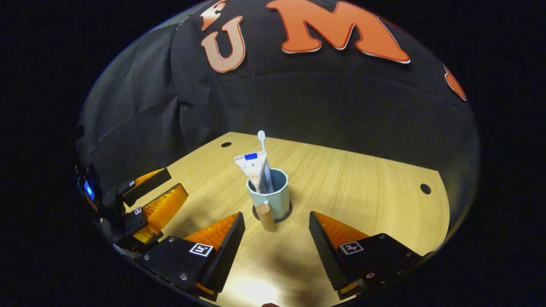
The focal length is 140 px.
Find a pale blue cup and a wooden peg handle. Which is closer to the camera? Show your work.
Pale blue cup: at (277, 198), depth ~ 21.5 cm
Wooden peg handle: at (262, 209), depth ~ 19.2 cm
Depths: 19.2 < 21.5
Closer to the camera: wooden peg handle
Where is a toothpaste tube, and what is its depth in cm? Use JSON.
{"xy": [251, 162], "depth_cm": 20.0}
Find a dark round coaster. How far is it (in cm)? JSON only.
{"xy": [279, 220], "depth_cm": 27.0}
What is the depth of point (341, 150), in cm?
47.4
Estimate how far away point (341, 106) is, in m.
0.349
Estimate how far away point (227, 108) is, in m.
0.602
